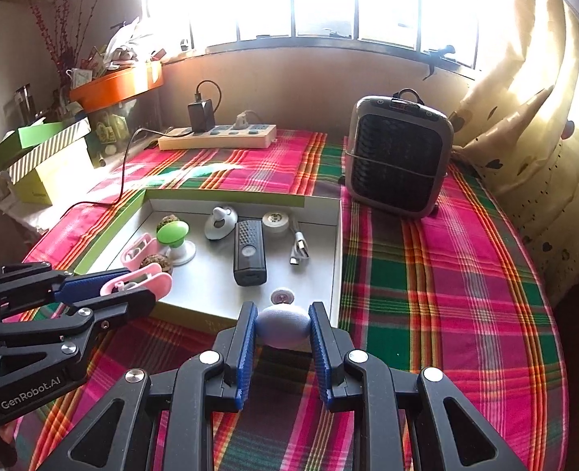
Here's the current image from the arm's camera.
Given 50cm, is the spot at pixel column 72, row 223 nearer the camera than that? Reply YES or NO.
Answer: YES.
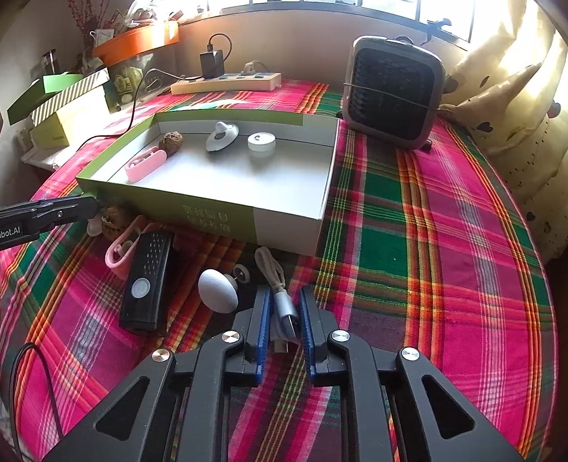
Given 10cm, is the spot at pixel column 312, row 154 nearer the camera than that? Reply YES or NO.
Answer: NO.
